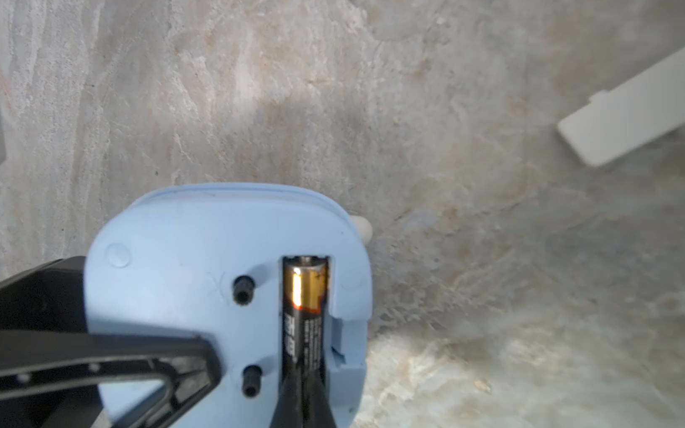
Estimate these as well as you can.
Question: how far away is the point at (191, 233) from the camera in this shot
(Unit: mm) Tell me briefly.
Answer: It's roughly 75 millimeters from the lens.

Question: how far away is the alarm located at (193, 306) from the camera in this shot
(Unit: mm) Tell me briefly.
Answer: It's roughly 79 millimeters from the lens.

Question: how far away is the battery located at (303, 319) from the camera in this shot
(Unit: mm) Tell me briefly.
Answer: It's roughly 86 millimeters from the lens.

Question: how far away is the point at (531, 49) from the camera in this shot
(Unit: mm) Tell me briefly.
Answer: It's roughly 101 millimeters from the lens.

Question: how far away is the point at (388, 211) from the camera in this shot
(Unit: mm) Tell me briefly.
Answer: It's roughly 121 millimeters from the lens.

